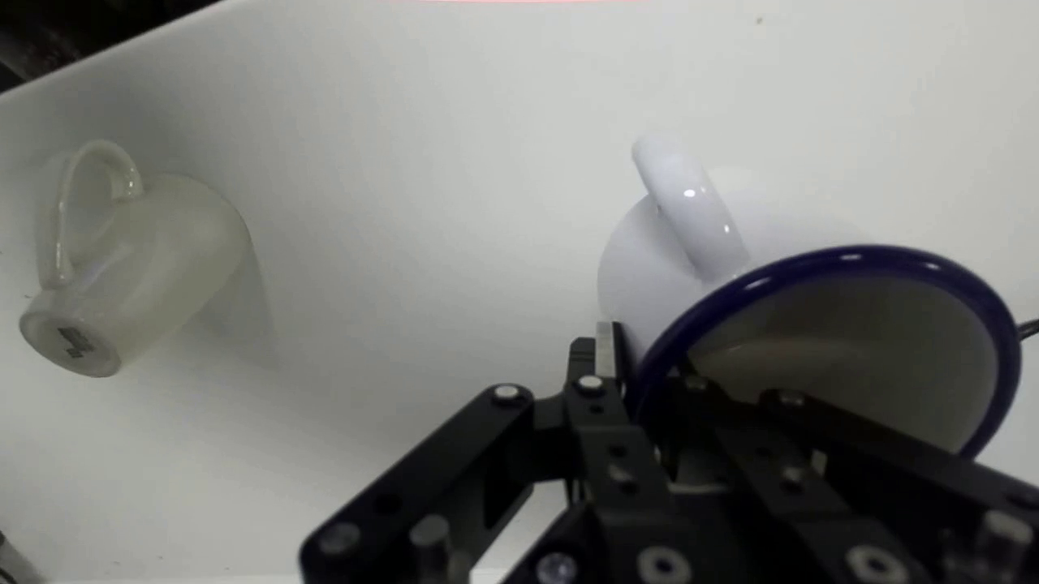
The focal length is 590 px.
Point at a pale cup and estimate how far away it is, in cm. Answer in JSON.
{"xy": [155, 259], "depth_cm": 30.2}
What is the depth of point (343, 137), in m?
0.303
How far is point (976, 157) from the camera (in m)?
0.271
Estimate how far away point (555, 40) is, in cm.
25.9
